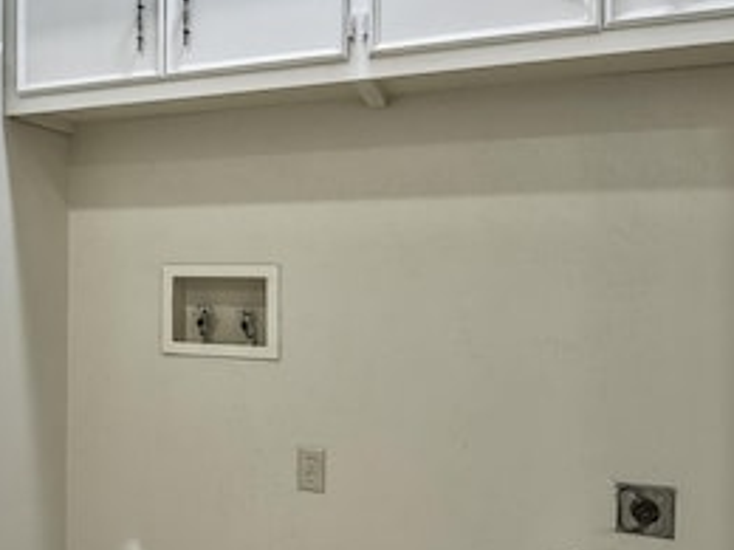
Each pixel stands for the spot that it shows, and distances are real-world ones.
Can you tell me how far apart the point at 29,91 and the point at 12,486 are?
1.13m

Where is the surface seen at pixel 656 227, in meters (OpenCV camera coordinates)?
(0.62, -0.12, 1.89)

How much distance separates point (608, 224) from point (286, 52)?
34.5 inches

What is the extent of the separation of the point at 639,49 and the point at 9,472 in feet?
6.02

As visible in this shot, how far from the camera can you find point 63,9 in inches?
68.4

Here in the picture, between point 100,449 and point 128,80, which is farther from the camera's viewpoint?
point 100,449

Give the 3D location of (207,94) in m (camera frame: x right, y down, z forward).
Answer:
(-0.42, -0.47, 1.73)

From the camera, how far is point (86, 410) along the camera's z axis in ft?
6.72

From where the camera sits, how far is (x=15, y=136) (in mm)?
1784

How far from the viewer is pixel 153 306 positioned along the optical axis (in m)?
2.03

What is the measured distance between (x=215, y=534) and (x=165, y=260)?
2.74 ft

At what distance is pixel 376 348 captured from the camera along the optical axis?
6.45 feet

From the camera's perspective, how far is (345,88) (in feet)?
5.82

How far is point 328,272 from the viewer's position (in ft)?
6.48

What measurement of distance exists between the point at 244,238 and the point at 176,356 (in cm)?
42

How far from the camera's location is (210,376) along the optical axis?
6.61 ft

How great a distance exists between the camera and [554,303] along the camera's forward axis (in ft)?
6.30

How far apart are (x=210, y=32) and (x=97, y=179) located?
63 cm

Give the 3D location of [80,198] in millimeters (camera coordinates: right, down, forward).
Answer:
(-920, -245, 2037)
